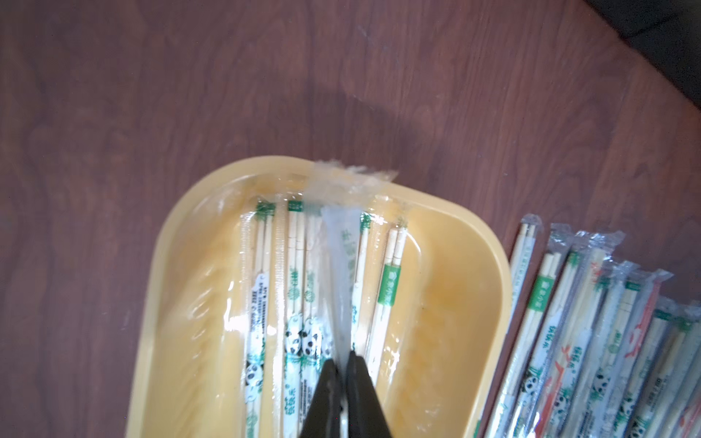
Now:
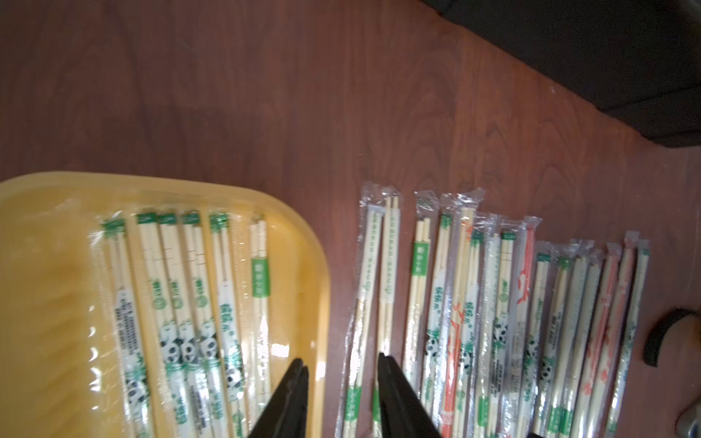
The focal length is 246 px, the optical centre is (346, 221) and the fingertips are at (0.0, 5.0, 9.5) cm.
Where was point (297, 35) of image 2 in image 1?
[473, 38]
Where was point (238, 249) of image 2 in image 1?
[372, 252]
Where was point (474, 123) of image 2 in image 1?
[625, 160]
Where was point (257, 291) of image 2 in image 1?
[385, 298]
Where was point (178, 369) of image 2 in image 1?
[296, 361]
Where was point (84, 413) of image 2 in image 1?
[207, 387]
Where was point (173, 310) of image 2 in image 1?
[303, 302]
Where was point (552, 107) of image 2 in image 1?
out of view
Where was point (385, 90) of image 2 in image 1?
[545, 111]
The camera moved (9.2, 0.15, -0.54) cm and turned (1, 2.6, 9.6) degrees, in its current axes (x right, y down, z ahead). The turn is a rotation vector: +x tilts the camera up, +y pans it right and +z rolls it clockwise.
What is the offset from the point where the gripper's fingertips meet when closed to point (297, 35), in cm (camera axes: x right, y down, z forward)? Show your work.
Match in image 1: (473, 38)
Lens distortion: small
Without the rotation = (473, 38) rotated by (-1, -2.6, -9.6) degrees = (427, 31)
Shift in x = 427 - 297 = 130 px
Pixels from centre = 427 - 346 = 81 px
Depth = (focal length * move right - pixels from centre * move ahead) / shift = (246 * 9.2 - 81 * (-0.54)) / 130 = (2263.2 - (-43.74)) / 130 = 2306.94 / 130 = 17.7 cm
Right of the camera: about -3.5 cm
Down from the camera: about -12.6 cm
From the fingertips = (right, down, depth) - fingertips = (-3.5, -12.6, 17.7) - (0.0, 5.0, 9.5) = (-3.5, -17.6, 8.2) cm
Between the fingers? no
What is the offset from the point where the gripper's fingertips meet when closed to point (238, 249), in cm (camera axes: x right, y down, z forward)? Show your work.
Match in image 1: (372, 252)
Lens distortion: small
Without the rotation = (372, 252) rotated by (-1, -2.6, -9.6) degrees = (366, 252)
Shift in x = 366 - 238 = 128 px
Pixels from centre = 366 - 346 = 20 px
Depth = (focal length * move right - pixels from centre * move ahead) / shift = (246 * 9.2 - 20 * (-0.54)) / 128 = (2263.2 - (-10.8)) / 128 = 2274 / 128 = 17.8 cm
Right of the camera = (x - centre x) * depth / focal length = (238 - 346) * 17.8 / 246 = -7.8 cm
Down from the camera = (y - centre y) * depth / focal length = (249 - 221) * 17.8 / 246 = 2.0 cm
From the fingertips = (right, down, depth) - fingertips = (-7.8, 2.0, 17.8) - (0.0, 5.0, 9.5) = (-7.8, -3.0, 8.3) cm
Between the fingers? no
